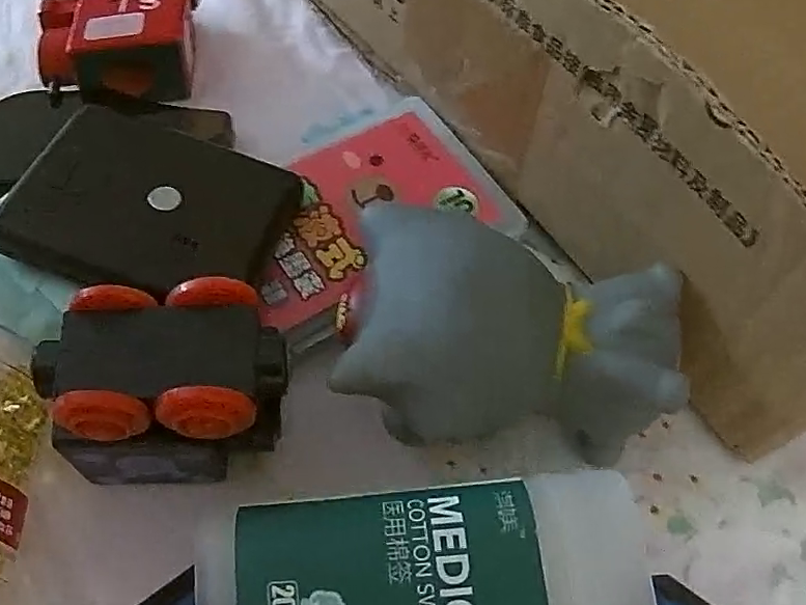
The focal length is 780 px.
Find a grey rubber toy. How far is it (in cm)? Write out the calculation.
Position in the image: (464, 333)
Endpoints: (350, 311), (681, 375)
Size in the image = sqrt((681 - 350)^2 + (375 - 311)^2) = 337 px
Actual size: about 7.0 cm
Depth = focal length * actual size / size in the image = 780 * 7.0 / 337 = 16.2 cm
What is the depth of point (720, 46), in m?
0.239
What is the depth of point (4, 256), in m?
0.164
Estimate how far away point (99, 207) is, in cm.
16.8
